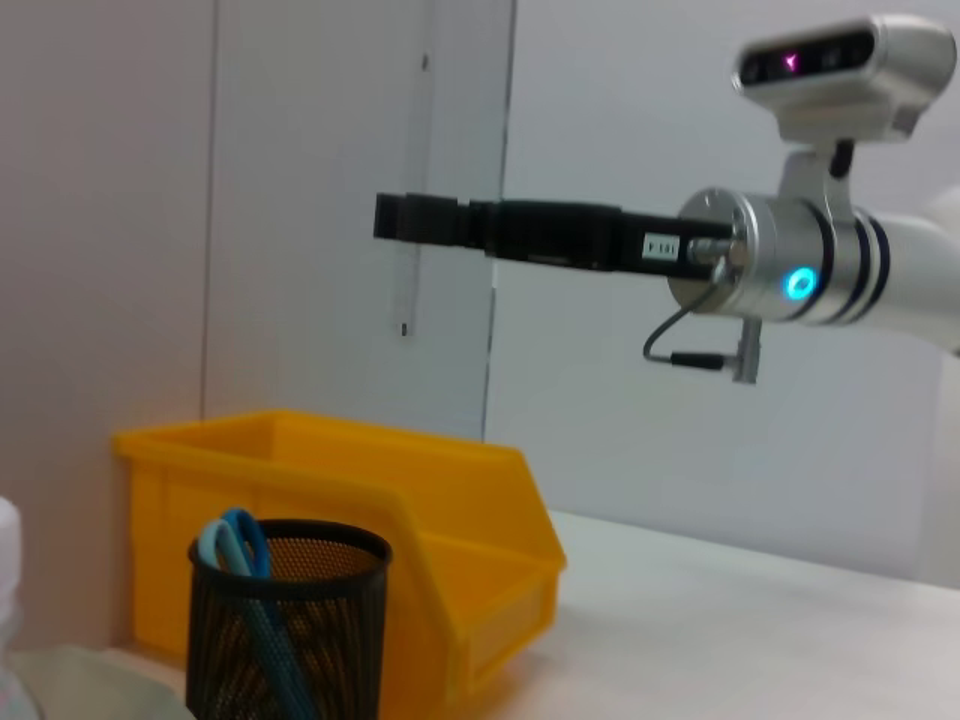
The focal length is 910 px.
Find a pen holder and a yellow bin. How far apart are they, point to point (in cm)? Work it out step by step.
Pen holder: at (288, 624), depth ~ 34.5 cm
Yellow bin: at (404, 524), depth ~ 41.7 cm
Offset in the image plane ~ 4.5 cm
Depth offset = 41.7 - 34.5 = 7.2 cm
Distance = sqrt(offset in the image plane**2 + depth offset**2) = sqrt(4.5**2 + 7.2**2) = 8.5 cm
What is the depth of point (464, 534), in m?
0.549
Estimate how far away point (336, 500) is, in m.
0.435
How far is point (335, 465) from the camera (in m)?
0.588
